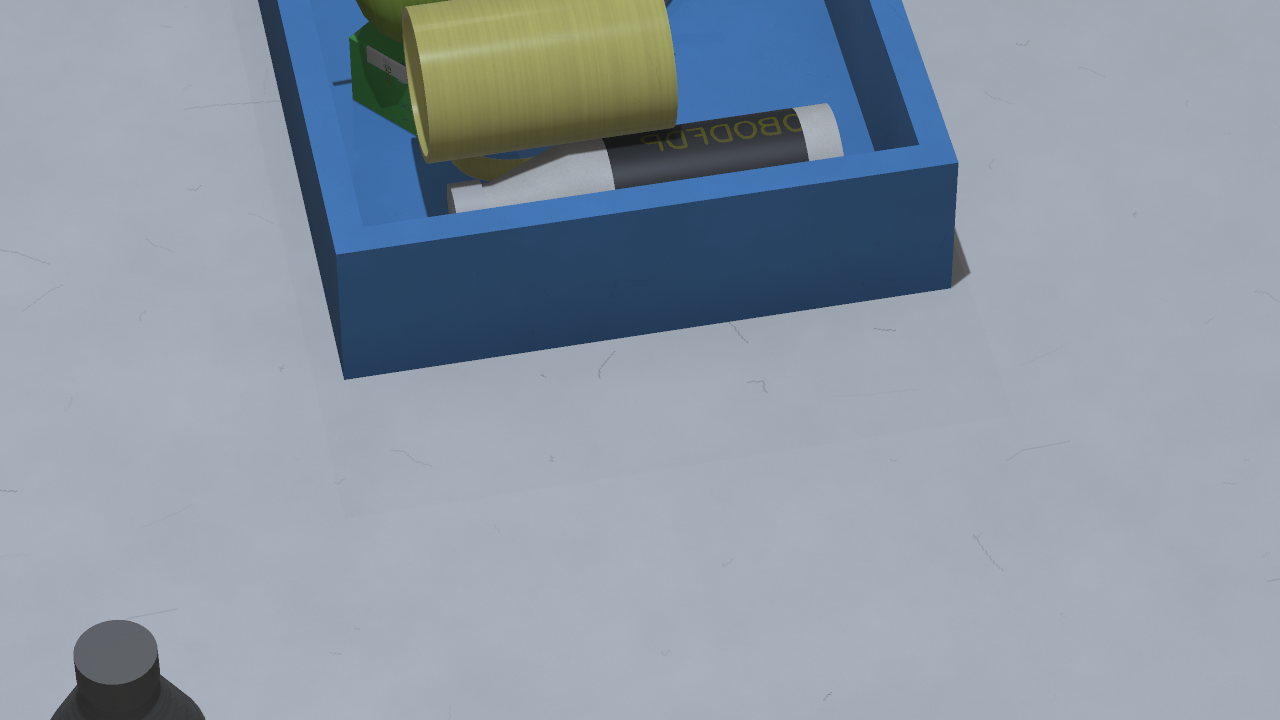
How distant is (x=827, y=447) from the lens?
2.142 meters

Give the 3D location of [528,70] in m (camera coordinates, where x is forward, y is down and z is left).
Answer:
(2.151, -0.119, 0.046)

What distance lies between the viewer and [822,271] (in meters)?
2.180

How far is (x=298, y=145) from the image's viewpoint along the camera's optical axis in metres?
2.221

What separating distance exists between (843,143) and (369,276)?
9.68 inches

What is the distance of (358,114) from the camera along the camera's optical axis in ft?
7.454

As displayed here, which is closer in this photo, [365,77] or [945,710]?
[945,710]

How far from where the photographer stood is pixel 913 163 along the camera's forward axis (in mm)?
2149

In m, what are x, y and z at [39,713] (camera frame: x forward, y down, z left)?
(2.047, 0.139, 0.236)

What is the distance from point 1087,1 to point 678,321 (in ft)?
0.892

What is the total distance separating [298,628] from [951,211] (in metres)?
0.328

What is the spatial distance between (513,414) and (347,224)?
0.107 metres

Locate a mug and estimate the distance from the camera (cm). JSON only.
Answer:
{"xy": [534, 76], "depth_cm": 215.1}

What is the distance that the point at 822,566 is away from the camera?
82.62 inches

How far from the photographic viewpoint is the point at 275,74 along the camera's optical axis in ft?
7.510

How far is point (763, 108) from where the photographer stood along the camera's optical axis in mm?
2274

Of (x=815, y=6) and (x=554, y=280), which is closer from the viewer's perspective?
(x=554, y=280)
